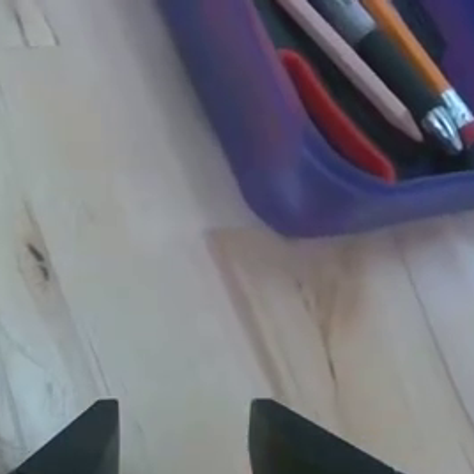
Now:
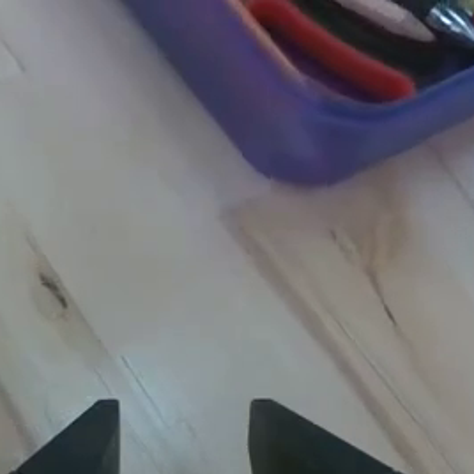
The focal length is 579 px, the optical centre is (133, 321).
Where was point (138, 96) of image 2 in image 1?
[157, 104]
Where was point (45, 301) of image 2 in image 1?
[28, 266]
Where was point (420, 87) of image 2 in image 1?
[401, 177]
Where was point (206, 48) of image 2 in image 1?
[235, 82]
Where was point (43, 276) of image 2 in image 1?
[31, 244]
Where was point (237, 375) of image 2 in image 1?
[191, 387]
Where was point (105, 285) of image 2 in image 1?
[89, 270]
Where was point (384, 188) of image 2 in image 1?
[349, 255]
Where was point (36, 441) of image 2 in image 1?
out of view
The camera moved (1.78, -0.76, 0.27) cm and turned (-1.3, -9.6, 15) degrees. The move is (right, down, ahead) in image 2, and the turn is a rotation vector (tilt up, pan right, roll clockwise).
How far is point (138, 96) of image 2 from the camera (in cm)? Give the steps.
Match in image 1: (157, 104)
Lens distortion: small
Corrected for the turn = (157, 104) rotated by (1.3, 9.6, -15) degrees = (195, 75)
Disparity in x = 195 - 138 = 57 px
Pixels from centre = 195 - 133 = 62 px
Depth = (focal length × move right - pixels from centre × move ahead) / disparity = (579 × 1.78 - 62 × 0.27) / 57 = (1030.62 - 16.74) / 57 = 1013.88 / 57 = 17.8 cm
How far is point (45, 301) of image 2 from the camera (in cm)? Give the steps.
Match in image 1: (28, 266)
Lens distortion: small
Corrected for the turn = (28, 266) rotated by (1.3, 9.6, -15) degrees = (113, 270)
Disparity in x = 113 - 45 = 68 px
Pixels from centre = 113 - 133 = -20 px
Depth = (focal length × move right - pixels from centre × move ahead) / disparity = (579 × 1.78 - (-20) × 0.27) / 68 = (1030.62 - (-5.4)) / 68 = 1036.02 / 68 = 15.2 cm
